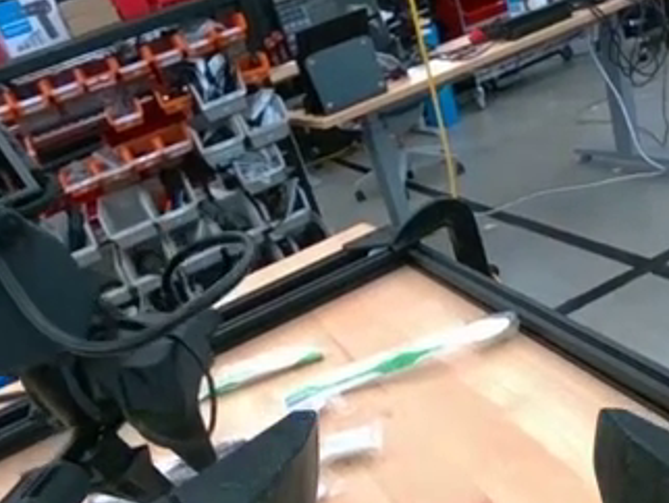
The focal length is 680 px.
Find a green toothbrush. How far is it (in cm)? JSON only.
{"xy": [495, 327], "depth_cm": 50.9}
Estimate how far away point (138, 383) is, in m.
0.362
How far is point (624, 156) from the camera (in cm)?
292.8
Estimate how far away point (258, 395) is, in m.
0.557
